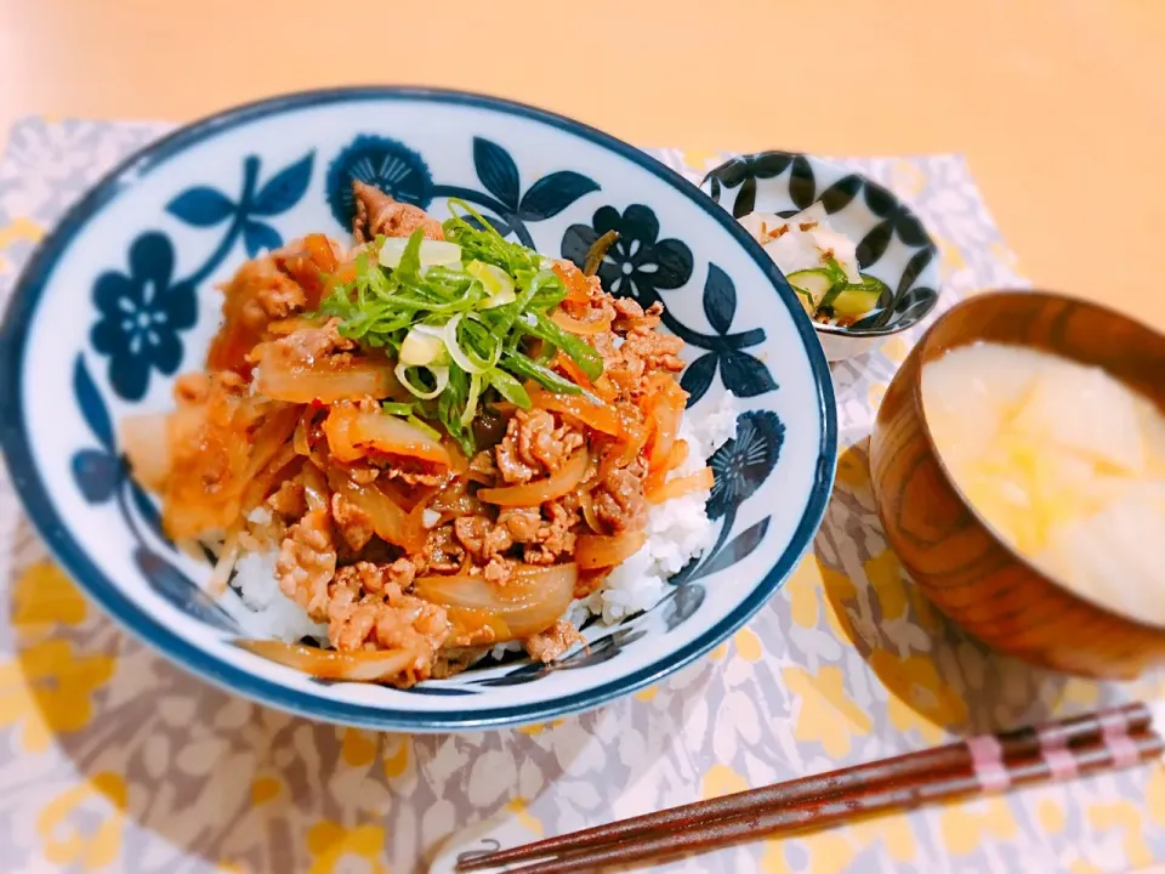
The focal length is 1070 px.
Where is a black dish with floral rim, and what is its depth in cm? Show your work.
Location: (856, 221)
Edge pixels: (742, 155), (931, 311)
Size in the image = √((931 - 742)² + (311 - 155)²) = 245 px
Physical size ≈ 8.7 cm
Distance = focal length · physical size / size in the image = 1070 · 8.7 / 245 = 38.0 cm
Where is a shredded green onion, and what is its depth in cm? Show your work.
Location: (459, 321)
Edge pixels: (354, 279), (597, 376)
Size in the image = √((597 - 354)² + (376 - 279)²) = 262 px
Physical size ≈ 6.5 cm
Distance = focal length · physical size / size in the image = 1070 · 6.5 / 262 = 26.5 cm
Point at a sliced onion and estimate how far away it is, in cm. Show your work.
Location: (335, 659)
Edge pixels: (236, 642), (408, 667)
Size in the image = √((408 - 236)² + (667 - 642)²) = 174 px
Physical size ≈ 3.8 cm
Distance = focal length · physical size / size in the image = 1070 · 3.8 / 174 = 23.4 cm
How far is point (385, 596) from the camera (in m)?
0.254
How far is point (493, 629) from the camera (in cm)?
25.3
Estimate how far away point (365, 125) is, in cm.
28.8
